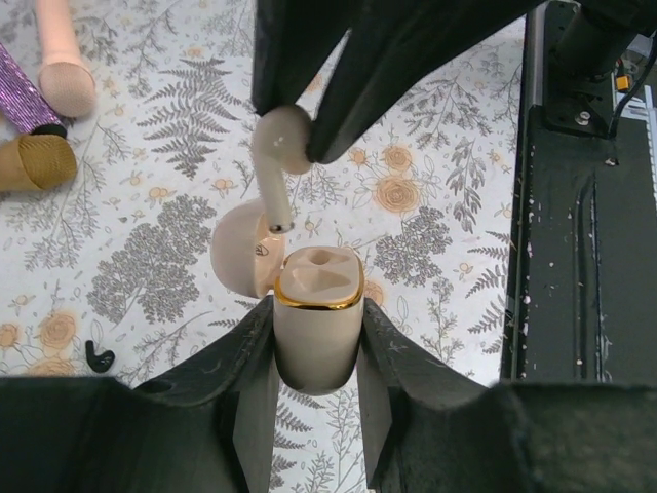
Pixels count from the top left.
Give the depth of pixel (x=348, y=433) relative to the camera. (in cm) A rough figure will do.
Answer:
32 centimeters.
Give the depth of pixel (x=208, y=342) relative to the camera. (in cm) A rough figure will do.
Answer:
35 centimeters.
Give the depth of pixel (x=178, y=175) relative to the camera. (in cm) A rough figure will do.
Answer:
41 centimeters.
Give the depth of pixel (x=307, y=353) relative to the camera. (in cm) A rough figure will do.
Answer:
10 centimeters.
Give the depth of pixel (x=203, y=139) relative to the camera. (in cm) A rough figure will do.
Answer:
43 centimeters.
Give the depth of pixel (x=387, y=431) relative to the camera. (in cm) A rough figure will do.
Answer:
7 centimeters.
